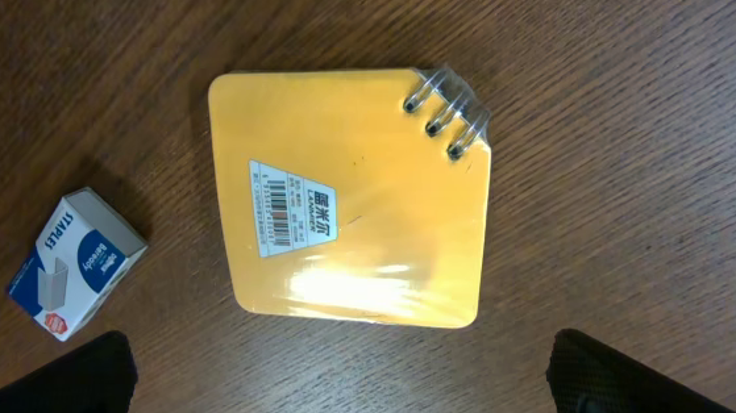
| the yellow spiral notebook depth value | 11.9 cm |
| the yellow spiral notebook width (real) | 7.9 cm |
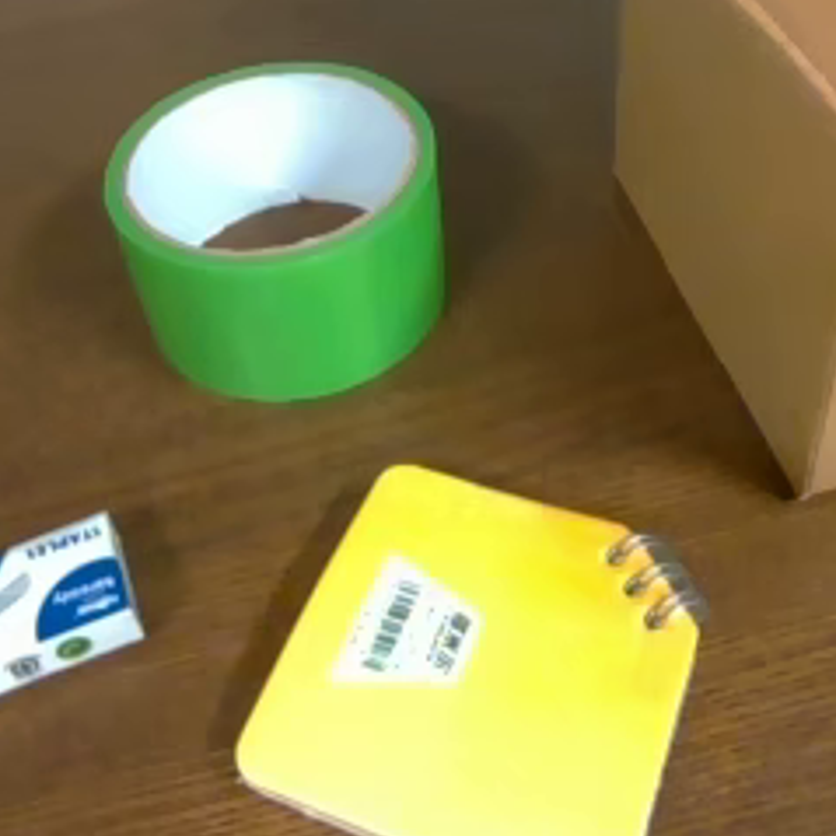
| the green tape roll depth value | 28.5 cm |
| the green tape roll width (real) | 8.0 cm |
